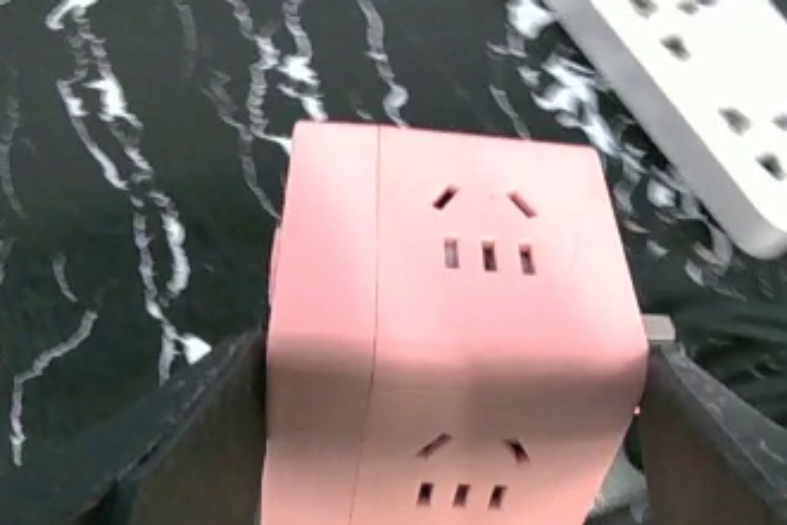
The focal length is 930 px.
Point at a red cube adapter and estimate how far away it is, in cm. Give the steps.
Pixel: (457, 345)
Edge pixels: (270, 332), (645, 353)
Span in pixels = √((645 − 270)² + (353 − 332)²) = 376 px
Real span ≈ 5.7 cm
Depth = focal length × real span / span in pixels = 930 × 5.7 / 376 = 14.1 cm
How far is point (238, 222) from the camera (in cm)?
31.9
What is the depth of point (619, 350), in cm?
14.3
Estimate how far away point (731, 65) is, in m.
0.299
